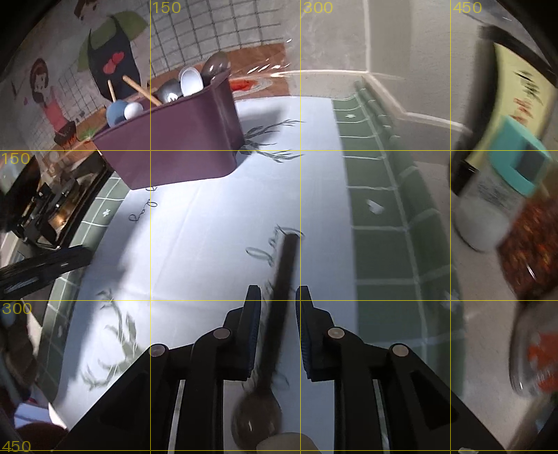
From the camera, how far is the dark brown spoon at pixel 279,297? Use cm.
about 14.7 centimeters
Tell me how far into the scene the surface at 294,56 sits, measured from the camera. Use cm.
about 28.2 centimeters
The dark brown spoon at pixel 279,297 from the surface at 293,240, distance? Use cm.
about 4.9 centimeters
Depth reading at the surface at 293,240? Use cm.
about 17.2 centimeters
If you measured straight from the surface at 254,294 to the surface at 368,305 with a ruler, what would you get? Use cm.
about 8.0 centimeters
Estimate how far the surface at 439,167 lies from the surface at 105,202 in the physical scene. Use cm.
about 47.4 centimeters
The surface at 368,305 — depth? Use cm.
about 13.2 centimeters
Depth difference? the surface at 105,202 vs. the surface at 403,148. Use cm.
about 7.8 centimeters
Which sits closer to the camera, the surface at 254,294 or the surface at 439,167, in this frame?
the surface at 254,294
